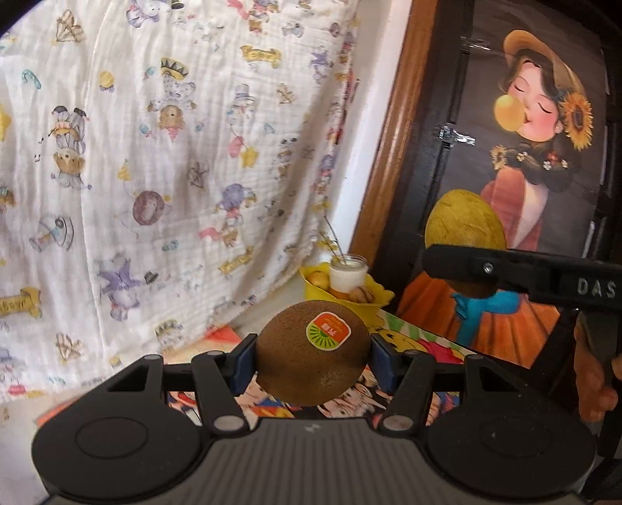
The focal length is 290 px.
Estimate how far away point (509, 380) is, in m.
0.073
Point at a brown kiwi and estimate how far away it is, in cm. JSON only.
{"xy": [296, 372], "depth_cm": 11.6}
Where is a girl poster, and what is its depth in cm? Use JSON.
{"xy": [528, 149], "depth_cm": 69.2}
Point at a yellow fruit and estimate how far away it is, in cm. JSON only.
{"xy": [320, 279], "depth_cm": 63.9}
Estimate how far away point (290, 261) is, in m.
0.580
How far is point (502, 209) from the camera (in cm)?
77.4
